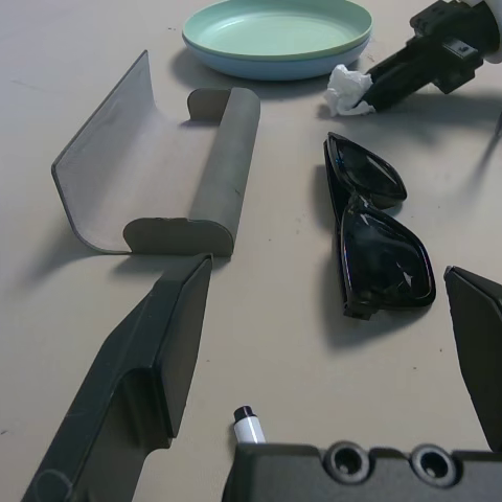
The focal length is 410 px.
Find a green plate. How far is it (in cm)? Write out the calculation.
Pixel: (276, 30)
Opposite edges: (183, 30), (369, 30)
Size in the image = 369 - 183 = 186 px
Physical size ≈ 19.1 cm
Depth = focal length · physical size / size in the image = 410 · 19.1 / 186 = 42.1 cm
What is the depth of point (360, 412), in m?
0.170
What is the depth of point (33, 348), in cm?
19.0
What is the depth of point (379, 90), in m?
0.335
